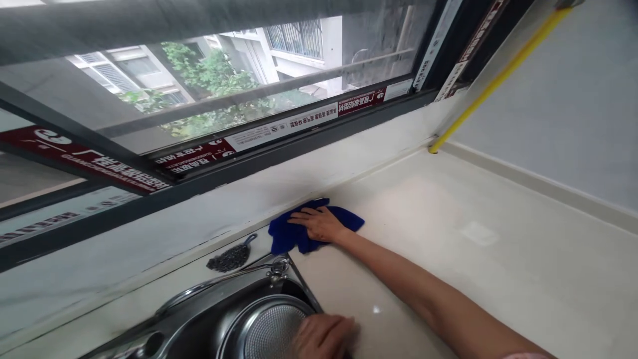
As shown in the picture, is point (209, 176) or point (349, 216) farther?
point (349, 216)

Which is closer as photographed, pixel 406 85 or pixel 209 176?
pixel 209 176

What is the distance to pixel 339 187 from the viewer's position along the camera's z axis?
506 mm

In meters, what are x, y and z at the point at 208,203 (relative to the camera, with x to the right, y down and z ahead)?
(-0.275, 0.075, 0.388)

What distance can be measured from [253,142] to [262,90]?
10.4 cm

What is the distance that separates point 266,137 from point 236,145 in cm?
5.3

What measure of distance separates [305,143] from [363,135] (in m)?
0.23

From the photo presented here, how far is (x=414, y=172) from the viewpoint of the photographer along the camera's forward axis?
614mm

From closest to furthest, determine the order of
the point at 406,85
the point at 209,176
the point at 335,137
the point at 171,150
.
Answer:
the point at 171,150 < the point at 209,176 < the point at 335,137 < the point at 406,85

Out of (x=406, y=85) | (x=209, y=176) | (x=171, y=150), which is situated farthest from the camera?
(x=406, y=85)

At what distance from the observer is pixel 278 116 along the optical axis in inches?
10.78

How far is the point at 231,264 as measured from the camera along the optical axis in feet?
1.20

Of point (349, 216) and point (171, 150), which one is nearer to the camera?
point (171, 150)

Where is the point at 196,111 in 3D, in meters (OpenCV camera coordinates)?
(-0.169, -0.117, 0.214)

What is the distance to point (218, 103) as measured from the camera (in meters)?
0.22

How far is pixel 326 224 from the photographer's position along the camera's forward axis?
0.40 meters

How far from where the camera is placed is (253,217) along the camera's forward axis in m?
0.43

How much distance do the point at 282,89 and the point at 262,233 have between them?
0.43m

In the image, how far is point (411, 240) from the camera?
401 millimetres

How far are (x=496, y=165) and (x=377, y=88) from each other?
51.5cm

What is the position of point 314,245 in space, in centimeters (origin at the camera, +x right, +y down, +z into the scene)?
(-2.4, 21.5, 40.2)

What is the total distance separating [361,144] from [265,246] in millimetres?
451

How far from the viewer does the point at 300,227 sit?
0.43 m
